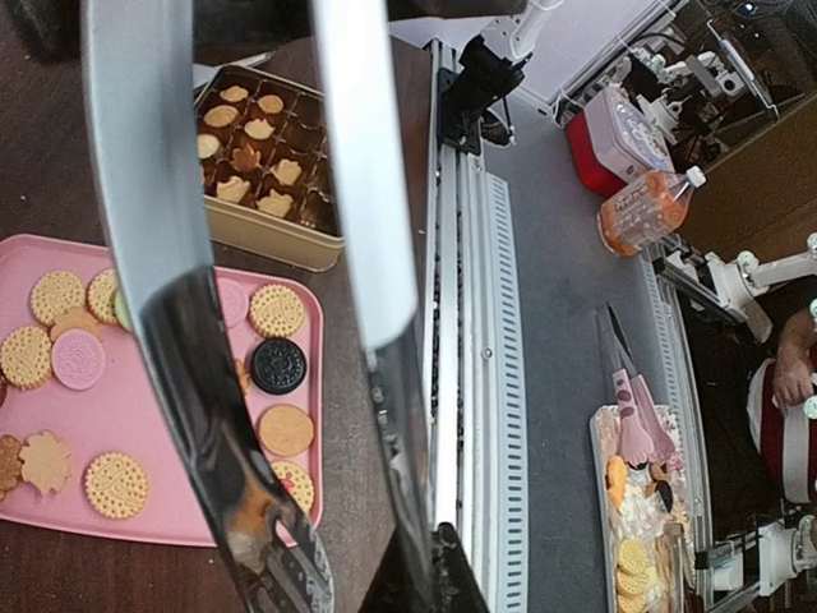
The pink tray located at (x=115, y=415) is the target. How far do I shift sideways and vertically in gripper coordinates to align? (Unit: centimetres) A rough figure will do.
left: 23cm, down: 8cm
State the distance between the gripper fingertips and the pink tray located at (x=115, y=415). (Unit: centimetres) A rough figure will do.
28cm
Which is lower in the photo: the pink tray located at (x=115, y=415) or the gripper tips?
the gripper tips
